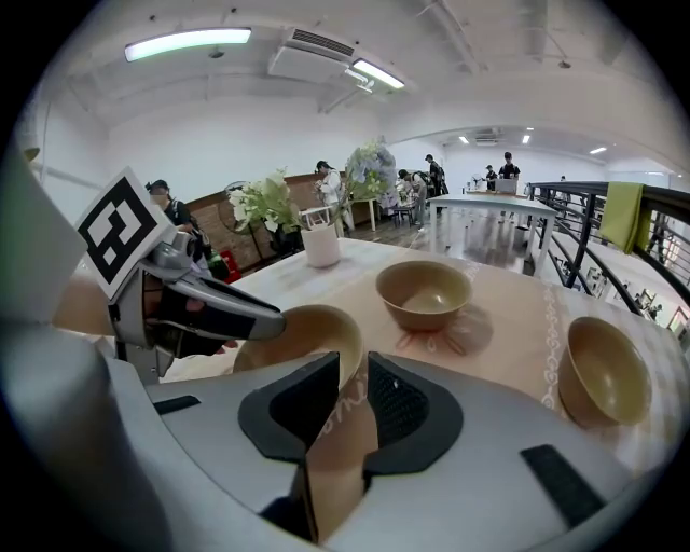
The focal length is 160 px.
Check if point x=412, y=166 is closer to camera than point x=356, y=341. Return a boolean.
false
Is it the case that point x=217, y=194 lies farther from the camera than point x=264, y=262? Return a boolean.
false
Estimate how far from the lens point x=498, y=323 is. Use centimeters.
about 15.4 cm
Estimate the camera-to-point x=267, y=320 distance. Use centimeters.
about 12.4 cm
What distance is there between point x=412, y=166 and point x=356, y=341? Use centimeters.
about 489.6 cm
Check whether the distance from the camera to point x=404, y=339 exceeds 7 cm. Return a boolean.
true
